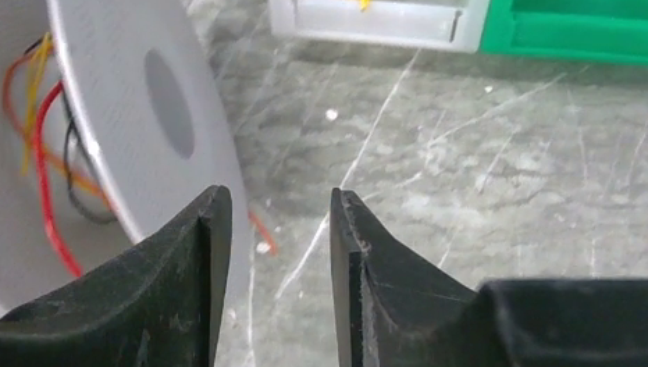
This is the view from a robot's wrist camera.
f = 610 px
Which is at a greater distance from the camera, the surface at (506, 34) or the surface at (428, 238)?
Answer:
the surface at (428, 238)
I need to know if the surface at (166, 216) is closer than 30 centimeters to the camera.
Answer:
yes
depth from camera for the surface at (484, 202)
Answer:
37.5 centimeters
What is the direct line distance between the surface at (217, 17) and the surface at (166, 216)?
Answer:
19.6 centimeters
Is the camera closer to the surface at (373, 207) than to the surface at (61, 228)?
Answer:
no
